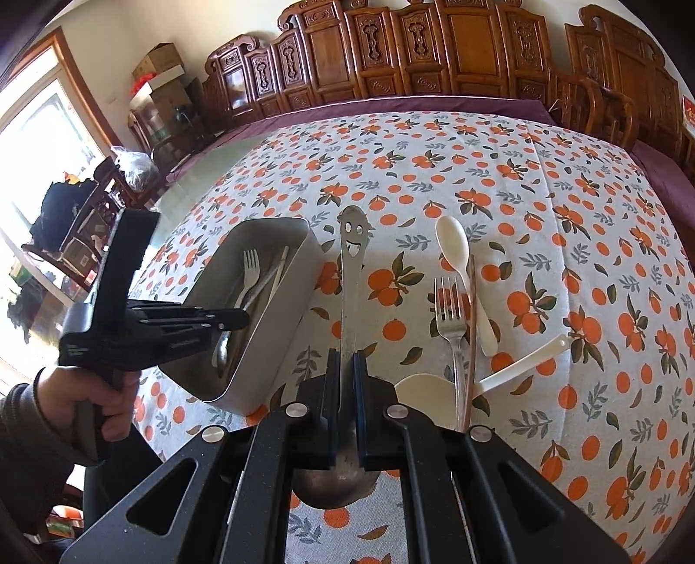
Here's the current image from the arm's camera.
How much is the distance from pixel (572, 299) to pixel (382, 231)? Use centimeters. 23.0 centimetres
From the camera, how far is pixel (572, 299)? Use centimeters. 19.3 centimetres
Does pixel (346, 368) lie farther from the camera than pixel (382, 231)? No
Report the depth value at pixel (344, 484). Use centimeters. 8.1 centimetres
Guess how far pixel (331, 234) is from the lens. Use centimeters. 33.3 centimetres
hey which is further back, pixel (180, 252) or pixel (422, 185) Pixel (180, 252)
